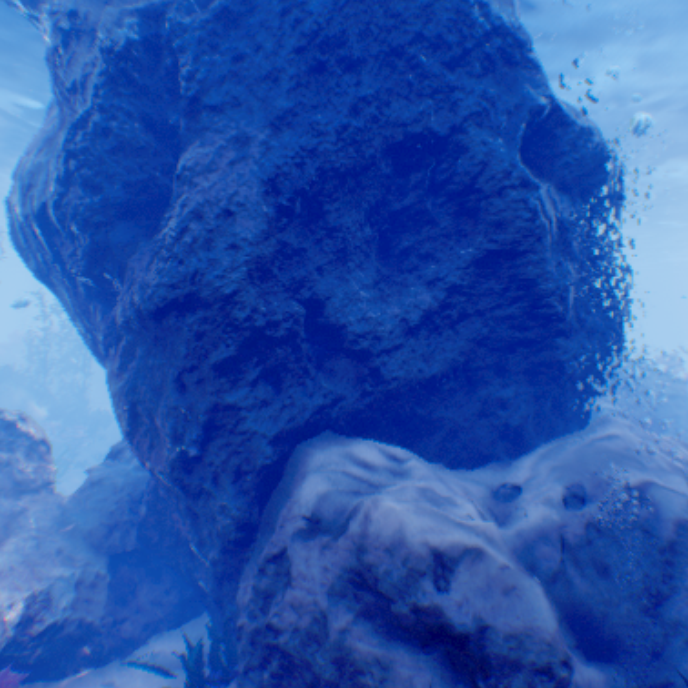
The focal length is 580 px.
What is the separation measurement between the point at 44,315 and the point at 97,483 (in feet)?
63.8

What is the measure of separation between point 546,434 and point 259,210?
5.49 meters

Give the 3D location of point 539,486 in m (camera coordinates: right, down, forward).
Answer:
(2.34, 1.66, 7.05)

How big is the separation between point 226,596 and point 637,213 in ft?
128

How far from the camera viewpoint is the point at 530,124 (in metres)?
7.44

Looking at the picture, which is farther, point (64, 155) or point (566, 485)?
point (64, 155)

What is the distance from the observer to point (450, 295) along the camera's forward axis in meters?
7.82

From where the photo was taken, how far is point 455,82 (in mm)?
7179

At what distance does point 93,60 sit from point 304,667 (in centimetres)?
773

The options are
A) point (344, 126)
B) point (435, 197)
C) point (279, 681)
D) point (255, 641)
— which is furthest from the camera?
point (435, 197)

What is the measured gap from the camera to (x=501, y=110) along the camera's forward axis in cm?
725

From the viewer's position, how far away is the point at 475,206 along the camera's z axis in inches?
295

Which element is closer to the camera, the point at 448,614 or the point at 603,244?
the point at 448,614

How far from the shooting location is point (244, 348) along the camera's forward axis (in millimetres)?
7133

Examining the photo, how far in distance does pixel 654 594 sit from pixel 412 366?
3.67 metres

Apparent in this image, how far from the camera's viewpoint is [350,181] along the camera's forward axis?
7.48 metres

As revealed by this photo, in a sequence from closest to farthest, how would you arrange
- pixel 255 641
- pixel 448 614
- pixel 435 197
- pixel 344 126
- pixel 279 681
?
1. pixel 448 614
2. pixel 279 681
3. pixel 255 641
4. pixel 344 126
5. pixel 435 197

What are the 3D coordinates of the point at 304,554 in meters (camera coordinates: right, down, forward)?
(-0.37, 2.07, 6.16)

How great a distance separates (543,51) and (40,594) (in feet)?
55.6

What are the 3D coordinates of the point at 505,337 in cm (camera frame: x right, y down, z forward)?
(226, -12, 806)

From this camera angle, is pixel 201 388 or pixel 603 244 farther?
pixel 603 244

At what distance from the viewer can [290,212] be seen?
7255 mm

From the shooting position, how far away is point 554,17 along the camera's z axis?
13.9 m
